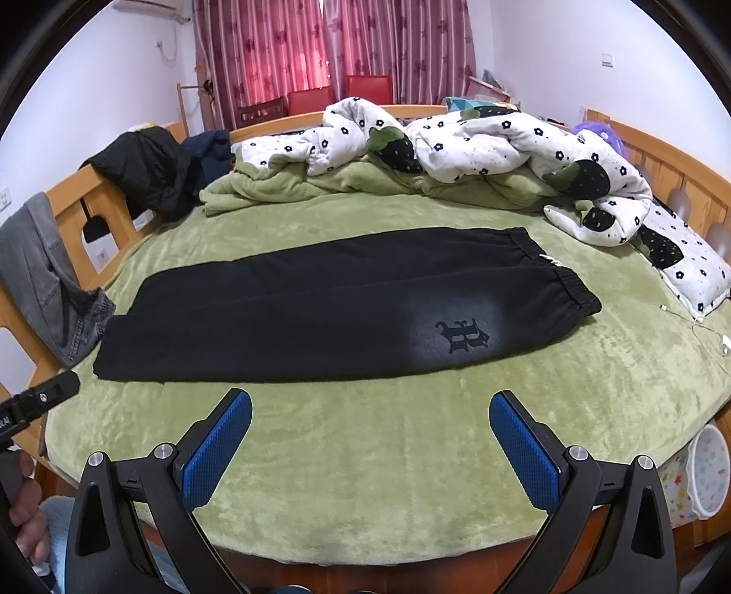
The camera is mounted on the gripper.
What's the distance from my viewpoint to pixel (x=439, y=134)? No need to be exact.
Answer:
67 cm.
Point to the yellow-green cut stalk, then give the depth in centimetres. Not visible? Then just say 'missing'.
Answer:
missing
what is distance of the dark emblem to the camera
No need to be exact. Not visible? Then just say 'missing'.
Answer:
That's 37 cm.
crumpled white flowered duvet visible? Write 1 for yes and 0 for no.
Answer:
1
